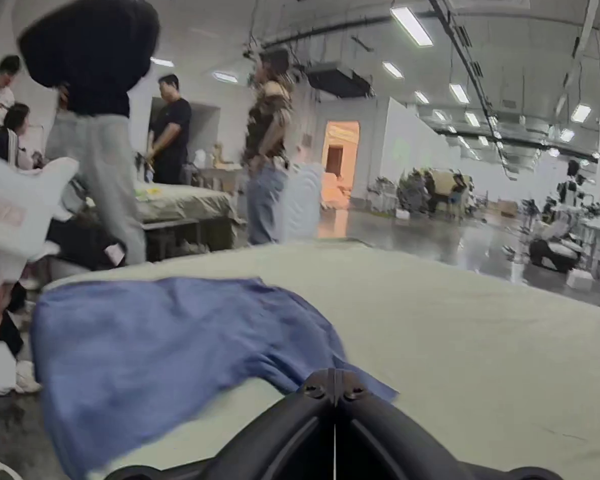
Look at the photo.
Input: The point at <320, 101> is how far from the camera?
Output: Approx. 766 cm.
Input: Estimate the true distance between the point at <429, 107> and the point at <371, 383>.
Output: Approx. 836 cm.
Input: Between the point at <422, 116> and the point at <320, 101>, what's the distance?
Output: Approx. 289 cm.
Input: Can you tell me which is farther away, the point at <520, 357> or the point at <422, 116>?
Output: The point at <422, 116>.
